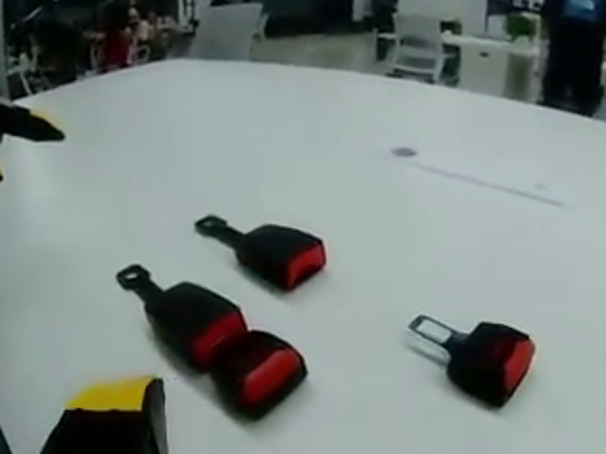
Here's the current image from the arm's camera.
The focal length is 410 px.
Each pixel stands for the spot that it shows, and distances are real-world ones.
distance the point at (257, 123) to the point at (514, 437): 27.9 in
how much farther the point at (257, 123) is than the point at (514, 437): 23.1 in
farther from camera (the point at (302, 135) vs the point at (100, 320)): The point at (302, 135)
est. distance the point at (100, 320) to the point at (194, 102): 30.8 in
camera depth of the point at (185, 131): 29.8 in
the point at (185, 131) to the point at (302, 135) dist: 9.3 in
depth to the point at (336, 165): 22.9 in
